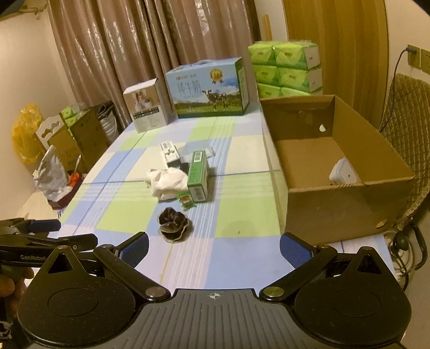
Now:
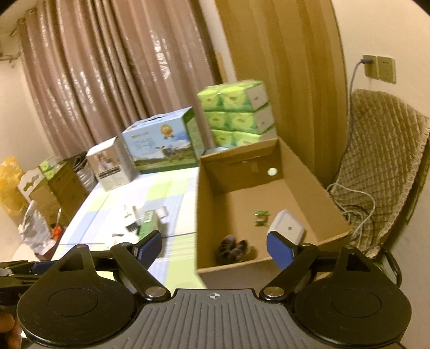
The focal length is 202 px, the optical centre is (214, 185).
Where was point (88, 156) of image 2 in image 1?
[125, 94]
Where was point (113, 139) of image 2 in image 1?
[154, 79]
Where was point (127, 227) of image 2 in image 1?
[169, 164]
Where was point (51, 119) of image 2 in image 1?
[76, 69]
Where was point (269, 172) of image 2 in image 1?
[320, 128]
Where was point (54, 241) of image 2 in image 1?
[70, 187]
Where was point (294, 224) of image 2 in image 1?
[352, 173]
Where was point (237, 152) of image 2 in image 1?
[297, 100]
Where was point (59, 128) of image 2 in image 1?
[84, 77]
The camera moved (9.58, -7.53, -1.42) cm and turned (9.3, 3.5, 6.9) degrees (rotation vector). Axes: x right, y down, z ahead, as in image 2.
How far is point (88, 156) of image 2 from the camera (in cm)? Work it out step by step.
In image 1: (125, 94)
Lens distortion: too large to triangulate
Depth by eye: about 68.9 cm
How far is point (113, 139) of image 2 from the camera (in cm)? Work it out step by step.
In image 1: (154, 79)
Lens distortion: too large to triangulate
Depth by eye: about 74.2 cm
